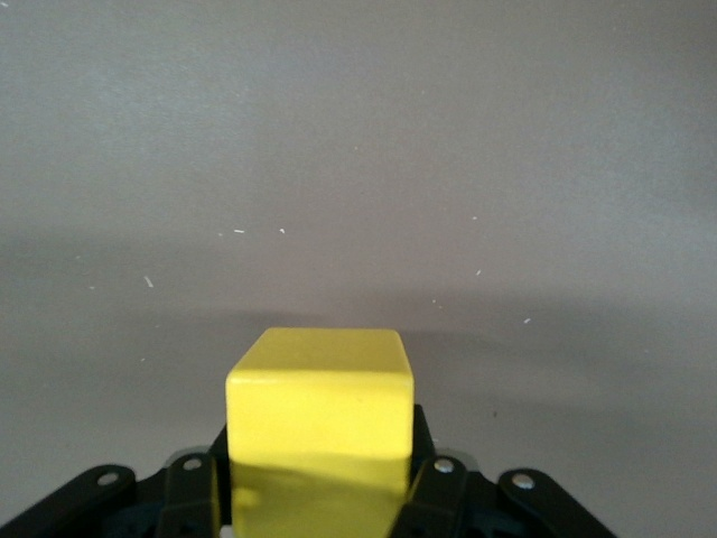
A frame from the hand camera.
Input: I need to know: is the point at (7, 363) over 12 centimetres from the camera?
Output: Yes.
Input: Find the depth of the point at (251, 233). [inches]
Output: Approximately 8.4 inches.
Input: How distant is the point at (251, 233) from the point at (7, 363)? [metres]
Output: Approximately 0.151 metres.
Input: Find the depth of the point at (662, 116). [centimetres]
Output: Approximately 20.0 centimetres.
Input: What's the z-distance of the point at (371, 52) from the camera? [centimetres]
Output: Approximately 19.9 centimetres.
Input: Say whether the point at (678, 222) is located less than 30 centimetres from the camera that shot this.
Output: Yes.
